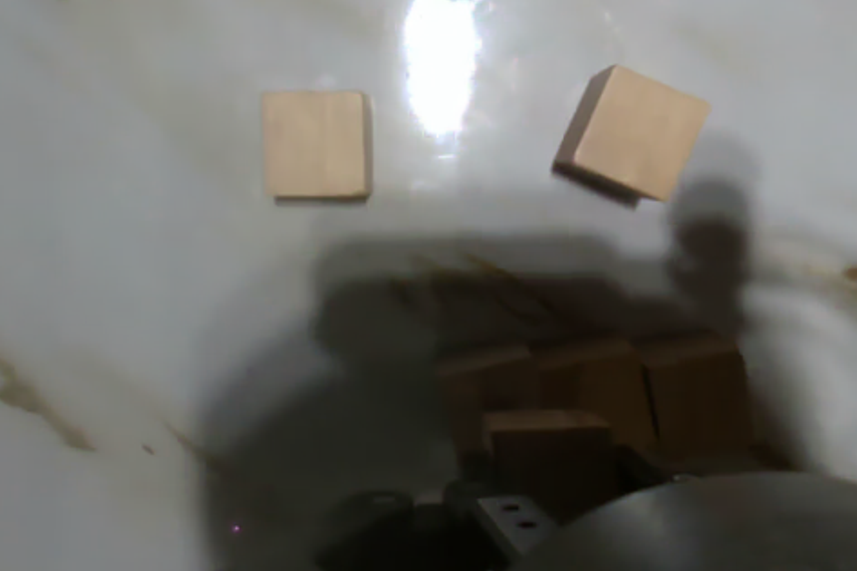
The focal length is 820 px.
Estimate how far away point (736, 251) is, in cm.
26.7
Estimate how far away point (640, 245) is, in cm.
26.7
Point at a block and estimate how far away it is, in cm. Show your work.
Location: (638, 120)
Edge pixels: (611, 184), (655, 81)
Size in the image = √((655 - 611)² + (184 - 81)²) = 112 px
Actual size ≈ 3.1 cm
Distance from the camera = focal length × actual size / size in the image = 820 × 3.1 / 112 = 22.7 cm
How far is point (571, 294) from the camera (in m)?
0.269
